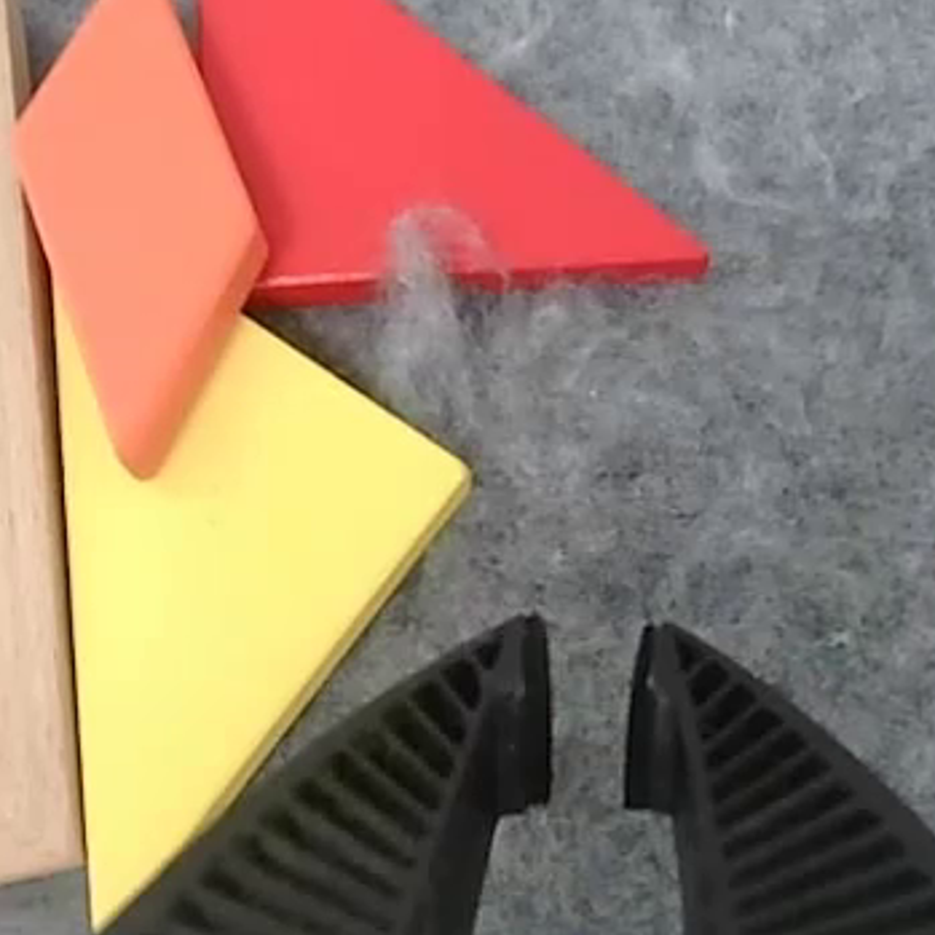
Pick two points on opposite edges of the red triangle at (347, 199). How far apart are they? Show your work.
True size ≈ 4.5 cm
Edges: (267, 303), (458, 58)
Size in pixels = √((458 − 267)² + (303 − 58)²) = 311 px
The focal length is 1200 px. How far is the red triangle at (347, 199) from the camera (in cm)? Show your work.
Depth = focal length × true size ÷ size in pixels = 1200 × 4.5 ÷ 311 = 17.4 cm
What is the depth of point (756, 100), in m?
0.187
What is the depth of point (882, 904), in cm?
9.2
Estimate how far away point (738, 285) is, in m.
0.177
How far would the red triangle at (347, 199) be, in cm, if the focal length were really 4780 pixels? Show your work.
Depth = focal length × true size ÷ size in pixels = 4780 × 4.5 ÷ 311 = 69.2 cm
